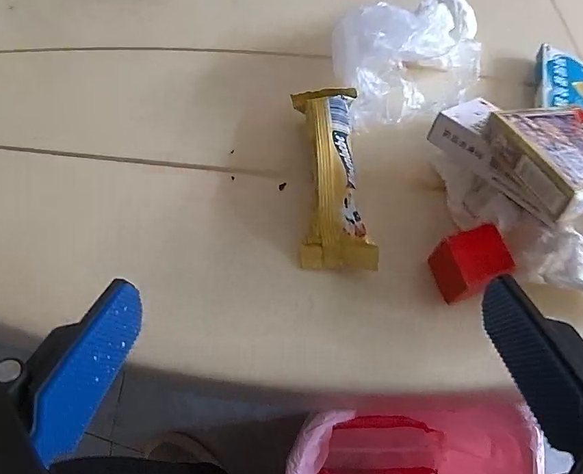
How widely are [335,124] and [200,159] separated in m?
0.083

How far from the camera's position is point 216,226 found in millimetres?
226

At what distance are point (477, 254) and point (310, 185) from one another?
99mm

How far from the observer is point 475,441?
446 mm

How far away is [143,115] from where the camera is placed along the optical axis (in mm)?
255

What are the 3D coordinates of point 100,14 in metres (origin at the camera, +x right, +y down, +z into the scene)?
(-0.169, -0.184, 0.300)

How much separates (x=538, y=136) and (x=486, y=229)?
0.052 metres

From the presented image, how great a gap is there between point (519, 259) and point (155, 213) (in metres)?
0.195

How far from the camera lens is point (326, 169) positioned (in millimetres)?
206

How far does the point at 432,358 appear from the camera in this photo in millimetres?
198

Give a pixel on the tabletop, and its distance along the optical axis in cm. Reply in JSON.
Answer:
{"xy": [40, 107], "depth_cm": 26.0}

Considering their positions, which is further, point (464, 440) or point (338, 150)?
point (464, 440)

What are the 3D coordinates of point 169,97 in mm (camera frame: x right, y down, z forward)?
(-83, -90, 261)

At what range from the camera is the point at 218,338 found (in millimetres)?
203

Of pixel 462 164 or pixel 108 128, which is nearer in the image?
pixel 462 164

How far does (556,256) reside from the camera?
17.2cm

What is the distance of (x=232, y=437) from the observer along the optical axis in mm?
596

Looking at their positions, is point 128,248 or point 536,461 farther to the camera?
point 536,461
